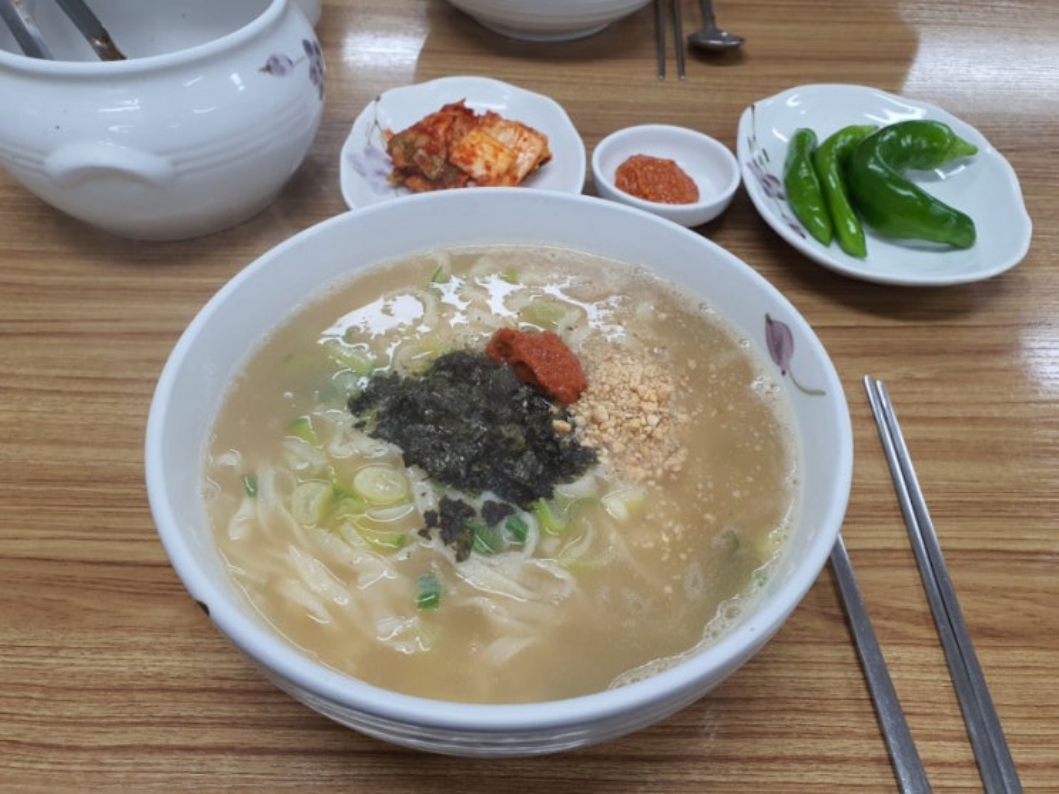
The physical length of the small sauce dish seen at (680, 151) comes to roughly 74 mm.
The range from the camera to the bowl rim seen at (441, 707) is 322 mm.
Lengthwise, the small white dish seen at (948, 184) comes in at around 149 mm.
